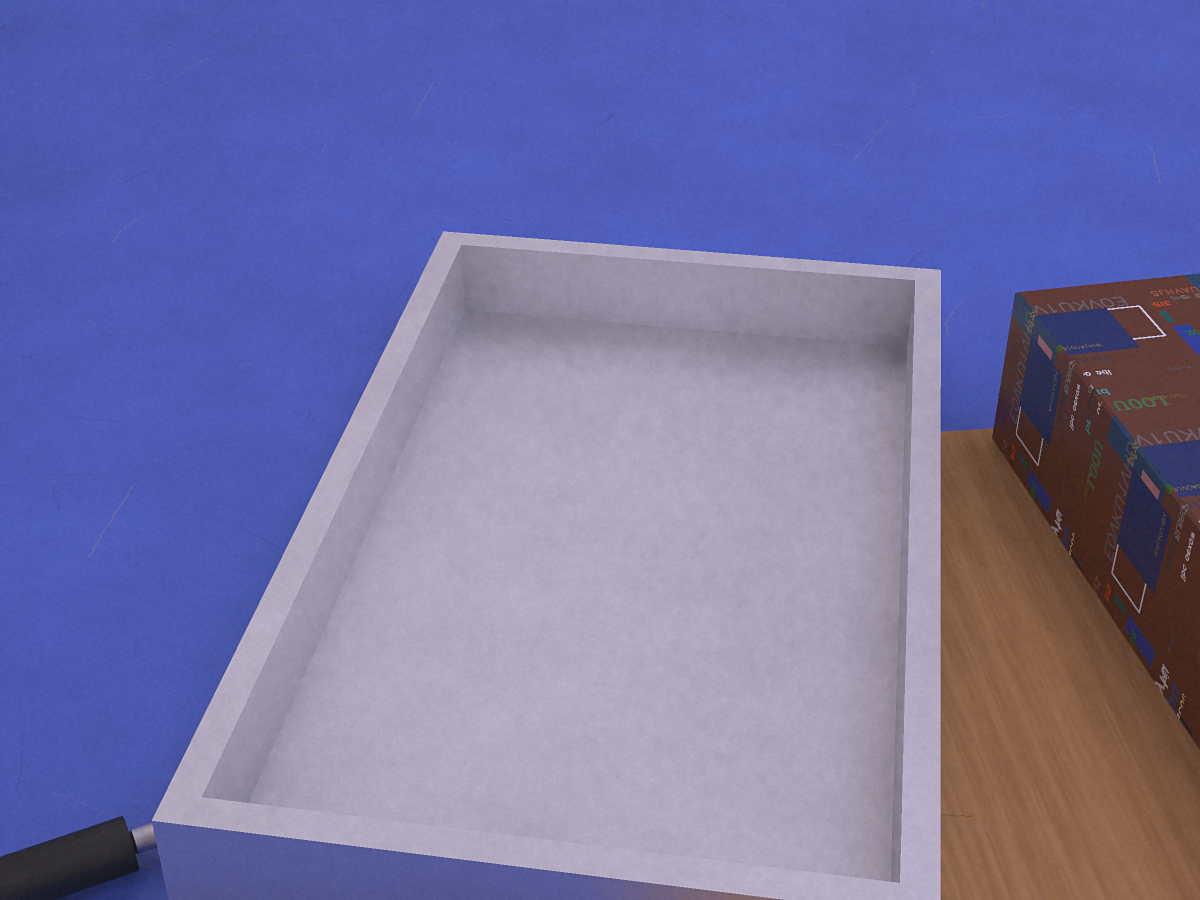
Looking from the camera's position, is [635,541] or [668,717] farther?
[635,541]

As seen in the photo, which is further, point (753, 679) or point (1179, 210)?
point (1179, 210)

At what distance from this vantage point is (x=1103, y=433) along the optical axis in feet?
1.44

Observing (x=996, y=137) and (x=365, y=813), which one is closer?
(x=365, y=813)

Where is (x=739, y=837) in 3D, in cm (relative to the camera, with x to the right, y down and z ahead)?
(3.1, 8.5, 38.2)

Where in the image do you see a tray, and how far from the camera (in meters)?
[600,599], 0.448 meters

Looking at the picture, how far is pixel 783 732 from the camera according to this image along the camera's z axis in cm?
40.9

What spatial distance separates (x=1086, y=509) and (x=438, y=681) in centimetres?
17.4

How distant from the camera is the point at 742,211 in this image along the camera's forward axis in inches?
24.92

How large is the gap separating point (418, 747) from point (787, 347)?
0.20 meters

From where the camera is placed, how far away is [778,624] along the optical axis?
17.34 inches

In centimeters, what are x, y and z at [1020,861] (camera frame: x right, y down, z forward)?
(9.2, 9.0, 38.1)

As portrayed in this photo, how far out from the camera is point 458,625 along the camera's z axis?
44.0 centimetres

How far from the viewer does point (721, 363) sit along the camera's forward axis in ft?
1.77

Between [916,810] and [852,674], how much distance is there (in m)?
0.07

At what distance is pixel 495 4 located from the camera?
0.80 metres

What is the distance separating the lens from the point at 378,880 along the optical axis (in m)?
0.35

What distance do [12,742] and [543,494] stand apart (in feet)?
0.51
